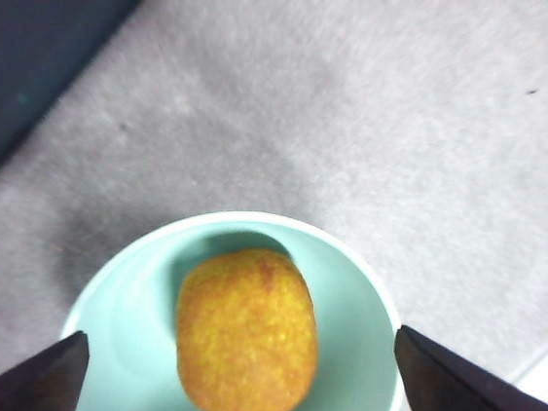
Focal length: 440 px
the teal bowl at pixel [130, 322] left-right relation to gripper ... left
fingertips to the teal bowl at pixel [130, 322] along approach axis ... 5.7 cm
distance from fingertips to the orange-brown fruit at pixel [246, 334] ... 3.7 cm
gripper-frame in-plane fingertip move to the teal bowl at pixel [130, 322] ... left by 4.9 cm; down by 3.0 cm
